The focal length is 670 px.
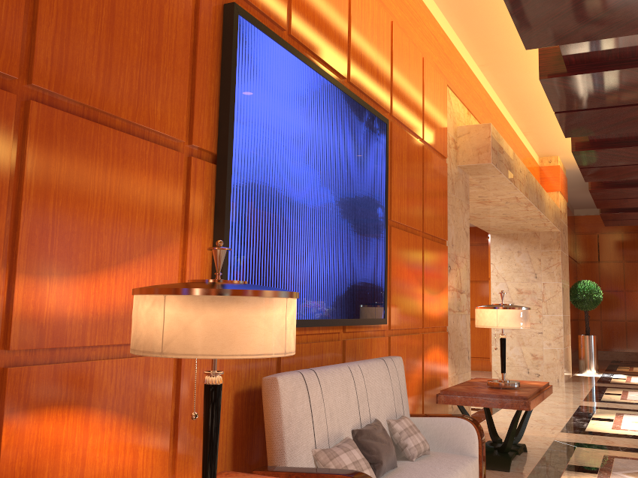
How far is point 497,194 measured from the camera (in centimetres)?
852

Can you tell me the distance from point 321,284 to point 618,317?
16446mm

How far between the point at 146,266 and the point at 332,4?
2311mm

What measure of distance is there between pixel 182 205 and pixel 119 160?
410 millimetres

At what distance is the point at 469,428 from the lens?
4.05 metres

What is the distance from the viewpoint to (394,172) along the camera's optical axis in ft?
16.3

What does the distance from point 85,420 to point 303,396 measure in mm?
1054

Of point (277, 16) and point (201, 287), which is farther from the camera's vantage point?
point (277, 16)

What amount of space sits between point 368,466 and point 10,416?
5.50ft

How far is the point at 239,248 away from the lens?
296 cm

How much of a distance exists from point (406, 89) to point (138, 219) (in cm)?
336

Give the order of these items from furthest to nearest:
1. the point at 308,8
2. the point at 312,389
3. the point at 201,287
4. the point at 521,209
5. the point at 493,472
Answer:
the point at 521,209, the point at 493,472, the point at 308,8, the point at 312,389, the point at 201,287

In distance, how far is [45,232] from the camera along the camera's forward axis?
2.08 m

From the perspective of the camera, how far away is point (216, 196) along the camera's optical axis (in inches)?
114

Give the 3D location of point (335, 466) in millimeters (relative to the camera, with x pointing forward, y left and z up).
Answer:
(2958, -74, -999)

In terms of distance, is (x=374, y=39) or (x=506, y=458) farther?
(x=506, y=458)

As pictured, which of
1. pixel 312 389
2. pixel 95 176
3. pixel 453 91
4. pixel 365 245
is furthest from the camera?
pixel 453 91

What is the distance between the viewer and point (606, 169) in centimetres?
934

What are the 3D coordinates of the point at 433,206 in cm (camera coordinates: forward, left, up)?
(590, -103, 29)

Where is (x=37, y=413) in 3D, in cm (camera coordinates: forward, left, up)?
(205, 84, -52)

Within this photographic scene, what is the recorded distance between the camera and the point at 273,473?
273 cm

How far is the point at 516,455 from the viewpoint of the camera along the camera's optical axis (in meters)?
5.76

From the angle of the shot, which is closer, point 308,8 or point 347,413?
point 347,413
